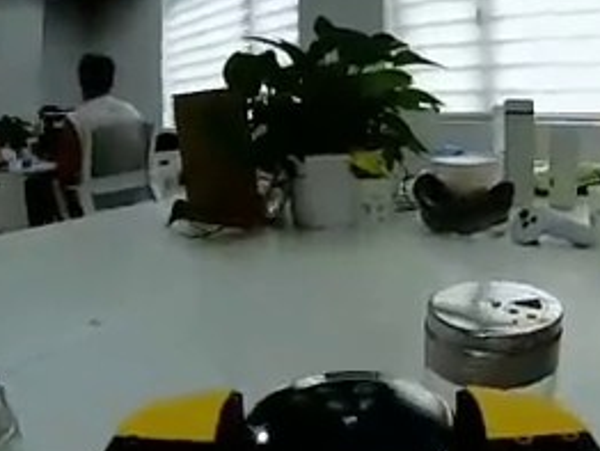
What is the distance between the white table located at (177, 303) and the potted plant located at (328, 120), measured point to point?
A) 76 centimetres B) 24 centimetres C) 135 centimetres D) 42 centimetres
=> D
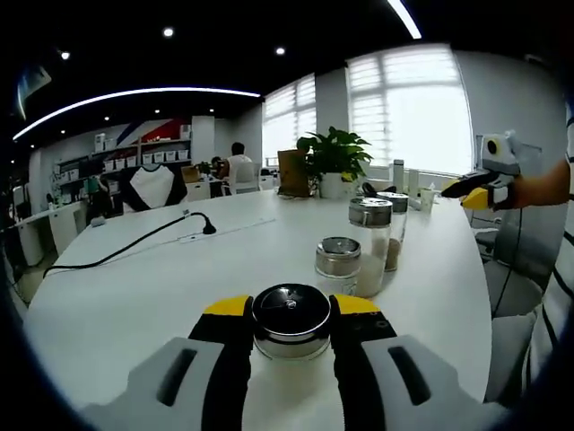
What is the distance between the surface at (283, 132) and the small seasoning bottle located at (290, 321), measured point to point?
A) 1778 centimetres B) 392 centimetres C) 649 centimetres D) 1074 centimetres
=> B
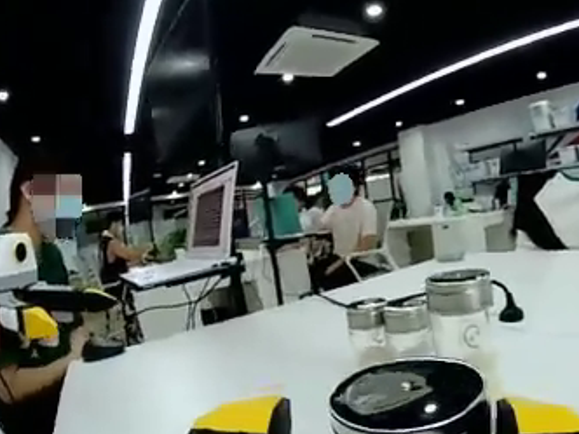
What is the distance between the dark metal shaker lid located at (414, 401) and the surface at (143, 218), measured point to point?
A) 464 centimetres B) 263 centimetres
=> A
